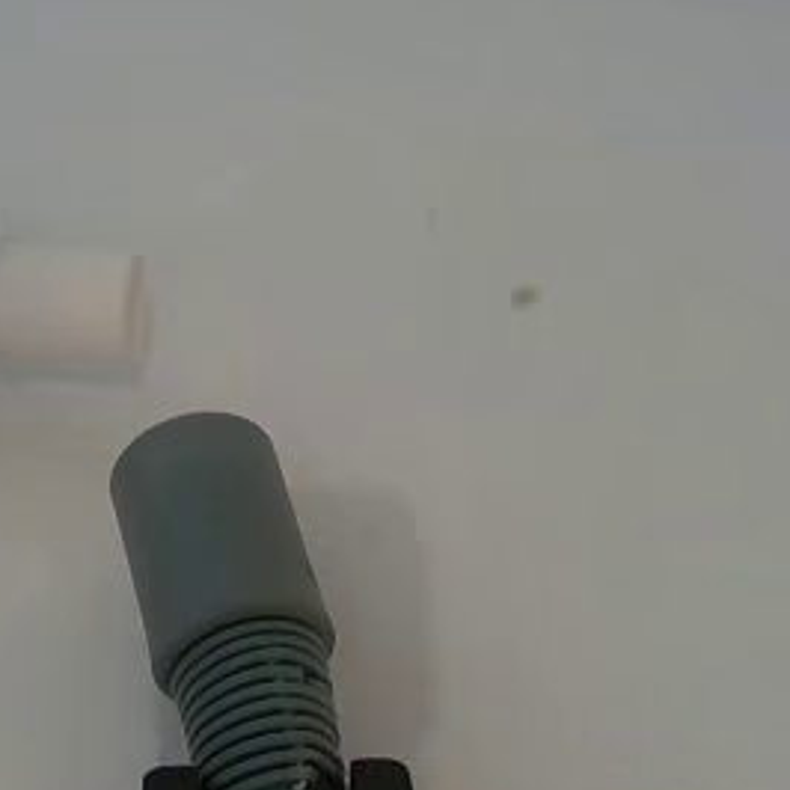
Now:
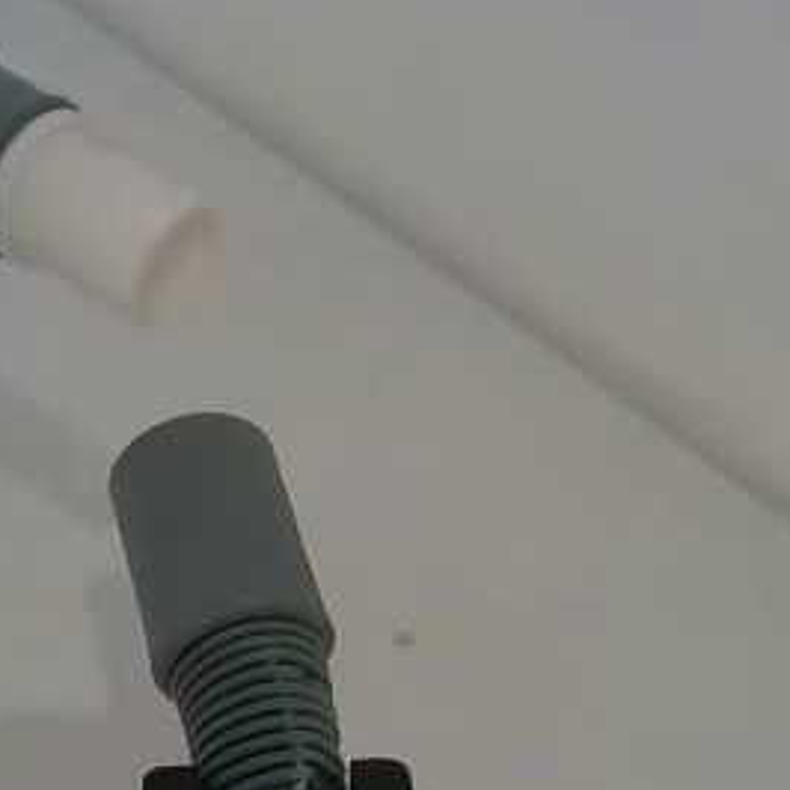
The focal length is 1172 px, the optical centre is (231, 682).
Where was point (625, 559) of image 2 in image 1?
[733, 82]
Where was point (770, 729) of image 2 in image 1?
out of view
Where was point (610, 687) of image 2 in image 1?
[765, 262]
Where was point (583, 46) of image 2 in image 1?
out of view
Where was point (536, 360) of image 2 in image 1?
out of view
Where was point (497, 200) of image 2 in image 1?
out of view
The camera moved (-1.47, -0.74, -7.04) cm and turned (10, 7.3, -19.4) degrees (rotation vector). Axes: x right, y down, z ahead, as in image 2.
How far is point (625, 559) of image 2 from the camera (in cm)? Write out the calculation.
Same point in image 1: (733, 82)
Lens distortion: too large to triangulate
Depth: about 31.8 cm
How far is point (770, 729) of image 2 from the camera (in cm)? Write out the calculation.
Same point in image 1: out of view, so can't triangulate
Depth: about 29.4 cm
